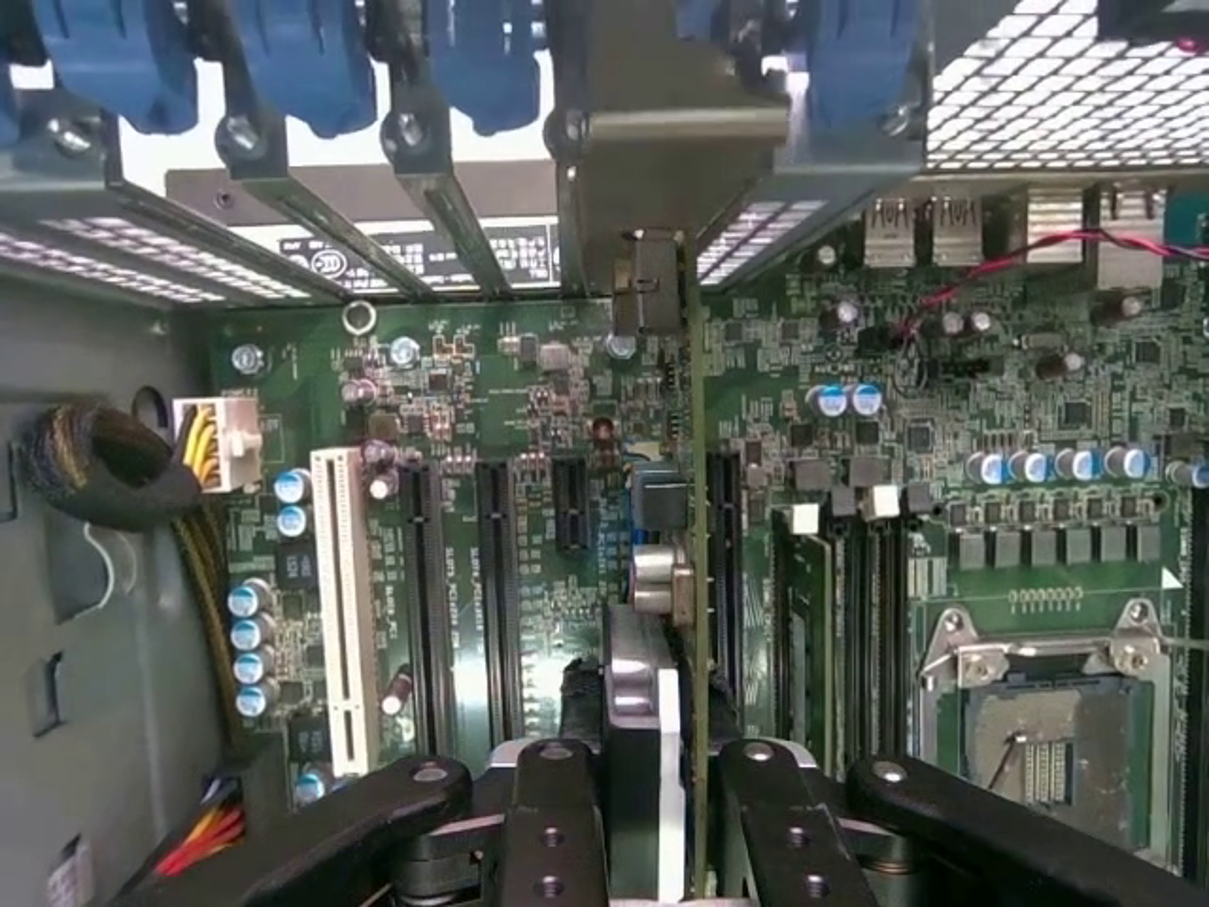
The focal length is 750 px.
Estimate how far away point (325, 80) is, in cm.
8.0
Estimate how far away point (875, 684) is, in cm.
21.1
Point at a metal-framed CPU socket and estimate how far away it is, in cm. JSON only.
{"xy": [1028, 726], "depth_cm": 21.4}
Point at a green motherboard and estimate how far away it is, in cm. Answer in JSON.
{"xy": [509, 378], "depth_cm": 20.2}
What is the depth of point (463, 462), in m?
0.203
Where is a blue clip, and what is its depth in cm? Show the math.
Position in the image: (303, 65)
Edges: (252, 77), (365, 47)
Span in pixels = √((365 − 252)² + (77 − 47)²) = 117 px
Actual span ≈ 1.2 cm
Depth = focal length × actual span / span in pixels = 750 × 1.2 / 117 = 7.7 cm
